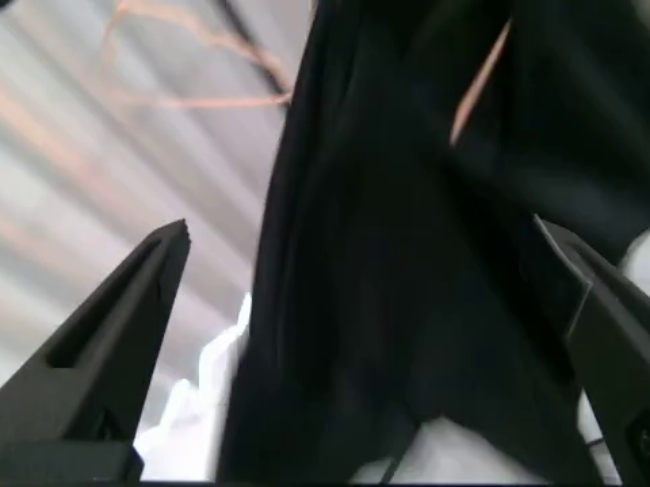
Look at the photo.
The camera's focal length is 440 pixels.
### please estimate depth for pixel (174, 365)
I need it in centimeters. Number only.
136.6

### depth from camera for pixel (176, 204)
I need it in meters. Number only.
1.252

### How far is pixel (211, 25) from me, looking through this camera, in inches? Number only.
44.9

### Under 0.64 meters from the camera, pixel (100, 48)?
No.

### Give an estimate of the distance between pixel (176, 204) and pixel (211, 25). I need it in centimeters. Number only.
49.2

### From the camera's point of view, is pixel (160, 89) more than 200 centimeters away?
No.

